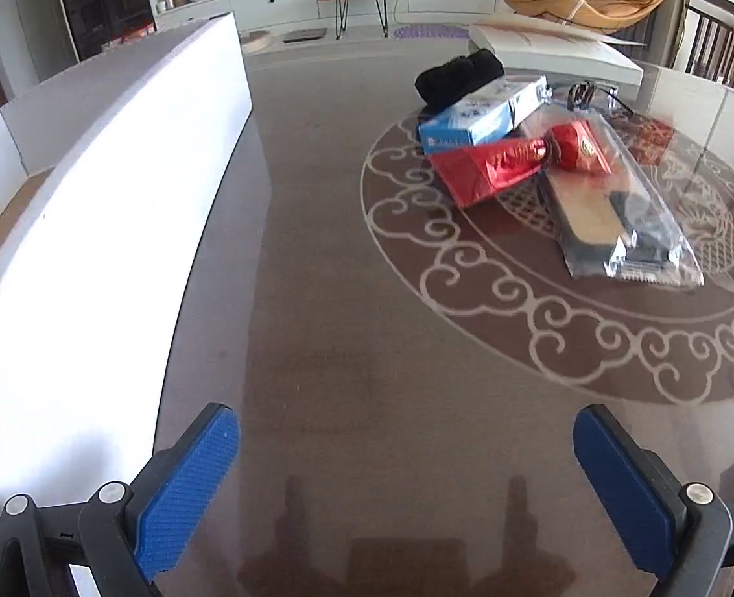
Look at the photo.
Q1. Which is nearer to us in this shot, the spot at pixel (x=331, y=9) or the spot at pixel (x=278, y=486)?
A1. spot at pixel (x=278, y=486)

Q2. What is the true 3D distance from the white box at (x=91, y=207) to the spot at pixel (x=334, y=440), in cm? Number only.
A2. 13.0

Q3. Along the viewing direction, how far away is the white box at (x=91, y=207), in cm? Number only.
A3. 12.2

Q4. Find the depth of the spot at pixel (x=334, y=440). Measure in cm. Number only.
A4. 14.8

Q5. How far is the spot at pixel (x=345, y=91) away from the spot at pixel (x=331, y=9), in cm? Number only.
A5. 245.4

